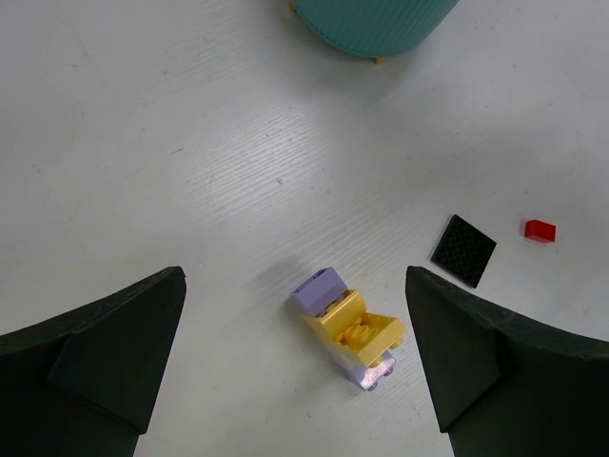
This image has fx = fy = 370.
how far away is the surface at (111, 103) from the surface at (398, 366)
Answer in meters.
0.303
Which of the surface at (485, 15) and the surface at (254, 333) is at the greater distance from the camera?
surface at (485, 15)
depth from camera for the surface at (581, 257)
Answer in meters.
0.355
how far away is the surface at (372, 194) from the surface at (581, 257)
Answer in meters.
0.221
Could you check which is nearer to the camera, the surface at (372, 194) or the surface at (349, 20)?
surface at (349, 20)
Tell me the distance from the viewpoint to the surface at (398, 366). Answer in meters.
0.300
